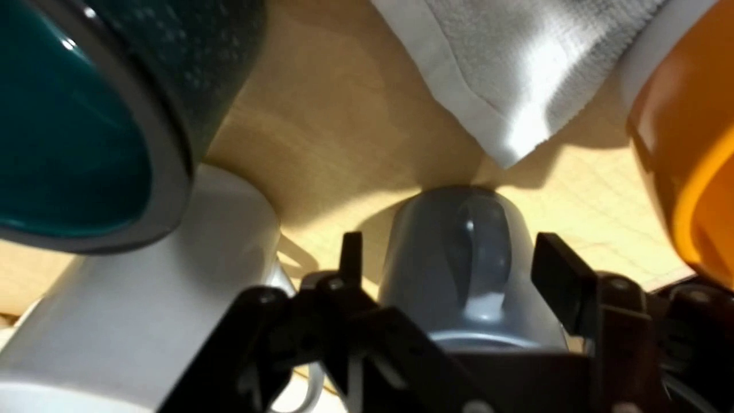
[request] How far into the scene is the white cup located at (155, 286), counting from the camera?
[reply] 163 mm
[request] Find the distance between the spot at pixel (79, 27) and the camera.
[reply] 76 mm
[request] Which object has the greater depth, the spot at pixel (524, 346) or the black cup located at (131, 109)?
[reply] the spot at pixel (524, 346)
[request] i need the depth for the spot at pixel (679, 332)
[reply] 113 mm
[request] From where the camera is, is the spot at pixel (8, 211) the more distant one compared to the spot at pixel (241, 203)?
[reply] no
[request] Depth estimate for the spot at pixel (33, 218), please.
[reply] 129 mm
